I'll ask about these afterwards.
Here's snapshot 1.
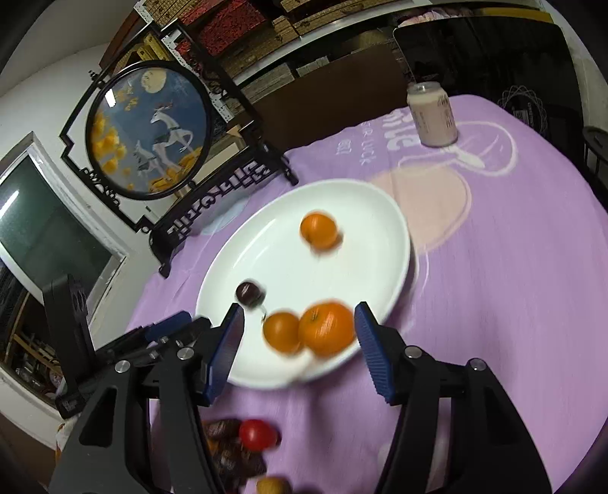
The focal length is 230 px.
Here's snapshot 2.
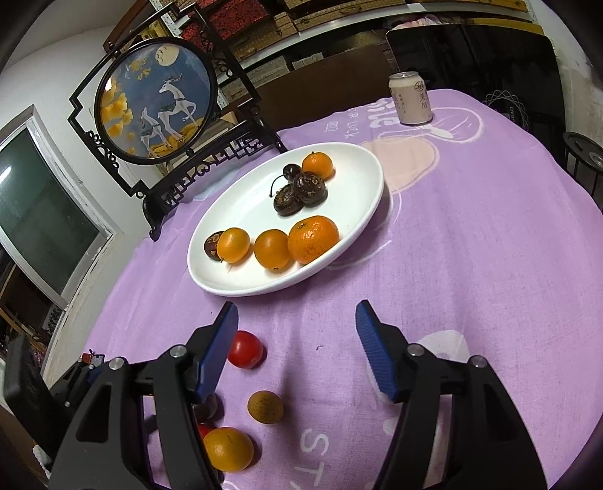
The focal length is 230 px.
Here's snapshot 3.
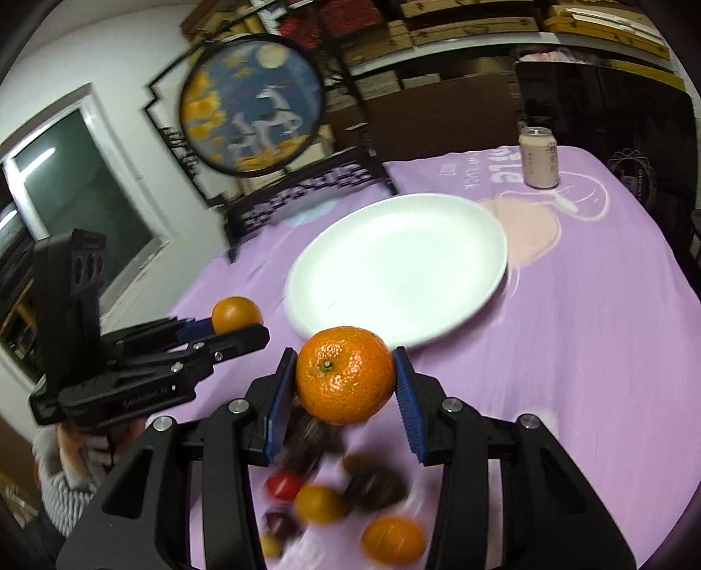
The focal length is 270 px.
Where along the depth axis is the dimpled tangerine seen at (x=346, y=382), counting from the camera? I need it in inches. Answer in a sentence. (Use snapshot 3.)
The dimpled tangerine seen at (x=346, y=382) lies at roughly 3.7 inches from the camera.
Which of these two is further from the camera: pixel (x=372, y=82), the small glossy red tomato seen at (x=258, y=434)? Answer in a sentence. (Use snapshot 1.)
Measured from the camera, the farther of pixel (x=372, y=82) and the small glossy red tomato seen at (x=258, y=434) is pixel (x=372, y=82).
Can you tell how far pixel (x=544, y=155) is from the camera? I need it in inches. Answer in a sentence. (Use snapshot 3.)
Pixel (x=544, y=155) appears at a camera distance of 11.0 inches.
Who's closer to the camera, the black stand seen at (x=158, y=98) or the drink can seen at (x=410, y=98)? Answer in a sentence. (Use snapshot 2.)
Comparing the black stand seen at (x=158, y=98) with the drink can seen at (x=410, y=98), the nearer to the camera is the drink can.
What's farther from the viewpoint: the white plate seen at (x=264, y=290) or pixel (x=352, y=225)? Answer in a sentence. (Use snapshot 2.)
When the white plate seen at (x=264, y=290) and pixel (x=352, y=225) are compared by camera distance, the farther is pixel (x=352, y=225).
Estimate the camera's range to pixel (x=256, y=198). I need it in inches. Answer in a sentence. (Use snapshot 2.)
The photo places pixel (x=256, y=198) at a depth of 13.8 inches.
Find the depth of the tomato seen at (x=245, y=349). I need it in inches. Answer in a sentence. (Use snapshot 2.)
By my estimate, the tomato seen at (x=245, y=349) is 6.3 inches from the camera.
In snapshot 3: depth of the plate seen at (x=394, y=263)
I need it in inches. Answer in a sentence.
The camera is separated from the plate seen at (x=394, y=263) by 12.6 inches.
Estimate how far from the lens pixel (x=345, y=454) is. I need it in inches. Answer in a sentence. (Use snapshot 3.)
The distance from the camera to pixel (x=345, y=454) is 7.2 inches.
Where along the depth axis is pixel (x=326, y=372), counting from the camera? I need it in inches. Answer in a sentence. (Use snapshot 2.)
The distance from the camera to pixel (x=326, y=372) is 5.7 inches.
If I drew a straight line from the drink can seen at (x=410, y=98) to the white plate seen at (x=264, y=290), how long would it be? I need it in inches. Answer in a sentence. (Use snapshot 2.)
The real-world distance between the drink can seen at (x=410, y=98) and the white plate seen at (x=264, y=290) is approximately 14.2 inches.
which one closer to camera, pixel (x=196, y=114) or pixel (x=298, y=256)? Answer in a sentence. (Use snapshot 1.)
Comparing pixel (x=196, y=114) with pixel (x=298, y=256), the nearer to the camera is pixel (x=298, y=256).
